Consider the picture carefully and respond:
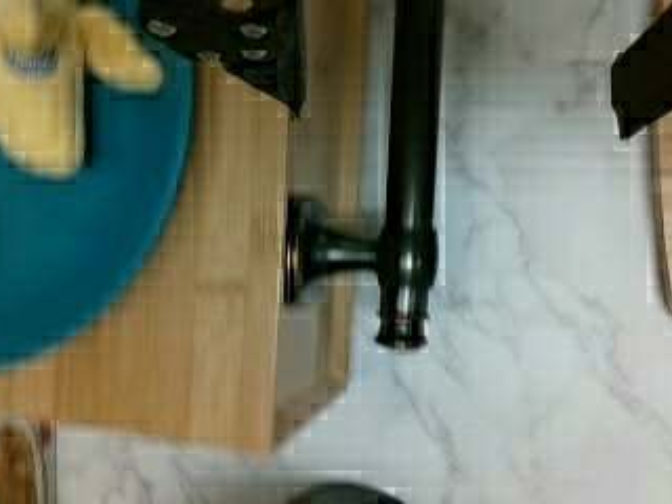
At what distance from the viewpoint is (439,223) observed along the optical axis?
36.7 centimetres

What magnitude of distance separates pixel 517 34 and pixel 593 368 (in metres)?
0.18

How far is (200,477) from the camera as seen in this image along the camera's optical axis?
416 millimetres

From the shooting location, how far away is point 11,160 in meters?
0.28

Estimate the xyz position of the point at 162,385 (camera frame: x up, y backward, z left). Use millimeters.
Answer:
(-56, -270, 72)

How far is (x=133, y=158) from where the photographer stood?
0.844 ft

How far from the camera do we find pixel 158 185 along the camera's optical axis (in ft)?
0.80

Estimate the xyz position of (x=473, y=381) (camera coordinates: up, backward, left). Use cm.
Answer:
(-7.3, -36.6, -7.7)

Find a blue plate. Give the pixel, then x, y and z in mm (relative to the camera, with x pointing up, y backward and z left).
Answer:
(85, 263), at (-5, -264, 102)

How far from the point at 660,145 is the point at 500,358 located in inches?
5.36

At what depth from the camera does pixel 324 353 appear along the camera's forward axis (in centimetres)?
34.6

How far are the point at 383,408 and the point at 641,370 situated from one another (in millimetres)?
141

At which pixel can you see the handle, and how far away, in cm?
(410,158), 27.9 cm

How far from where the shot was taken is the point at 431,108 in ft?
0.92

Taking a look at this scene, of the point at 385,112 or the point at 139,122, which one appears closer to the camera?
the point at 139,122

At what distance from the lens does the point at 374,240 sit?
11.43 inches

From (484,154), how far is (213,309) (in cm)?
18.0

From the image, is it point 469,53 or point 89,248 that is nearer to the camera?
point 89,248
